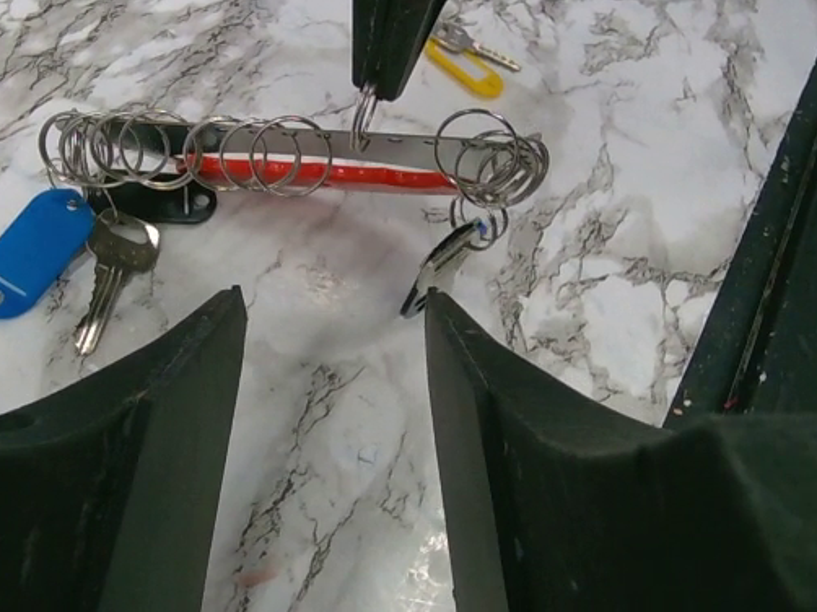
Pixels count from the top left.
Q: Is it wrong to say the blue-tagged key @ (43, 238) isn't to the left of the tag @ (441, 266)?
A. no
B. yes
A: B. yes
Q: If the hand sits mid-frame, which side of it, right or left, has more room to spare because of the blue-tagged key @ (43, 238)?
A. right
B. left
A: A. right
Q: If the silver key @ (122, 257) and the tag @ (441, 266) traded places in a tray, with the tag @ (441, 266) moving to where the silver key @ (122, 257) is, which way in the image would the tag @ (441, 266) move, left or right?
A. left
B. right
A: A. left
